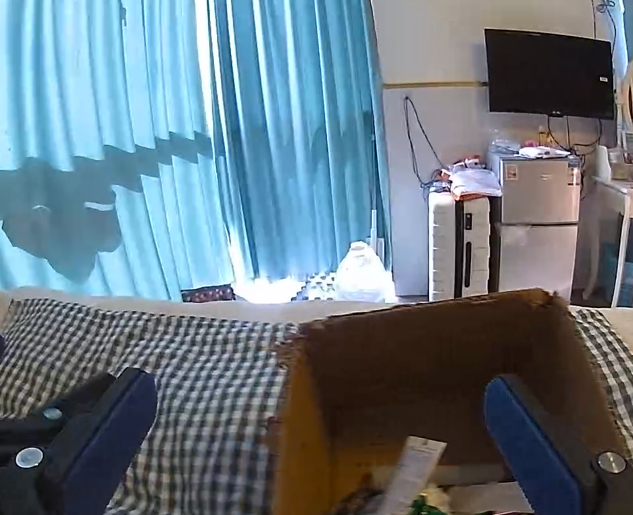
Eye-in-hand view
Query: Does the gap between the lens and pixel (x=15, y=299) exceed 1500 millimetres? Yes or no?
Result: No
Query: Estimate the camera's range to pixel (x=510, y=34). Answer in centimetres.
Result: Around 164.5 centimetres
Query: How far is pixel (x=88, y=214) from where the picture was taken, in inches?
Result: Around 48.7 inches
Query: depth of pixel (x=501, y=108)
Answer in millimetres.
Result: Around 1799 millimetres
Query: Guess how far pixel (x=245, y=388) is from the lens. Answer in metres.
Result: Around 0.473 metres
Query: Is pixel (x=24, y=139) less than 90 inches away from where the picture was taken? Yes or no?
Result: Yes
